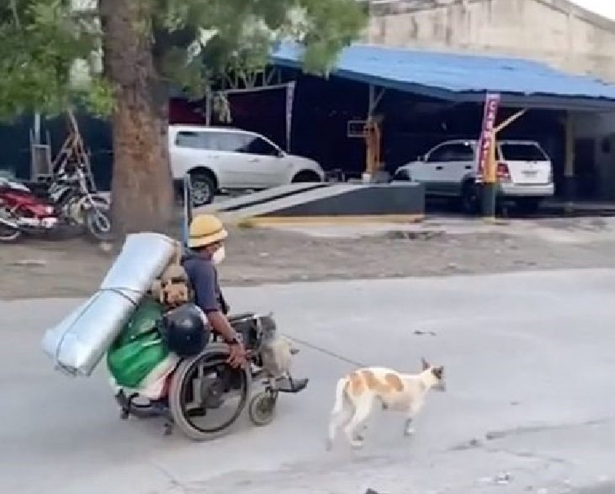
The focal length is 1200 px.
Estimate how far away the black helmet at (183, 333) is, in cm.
685.2
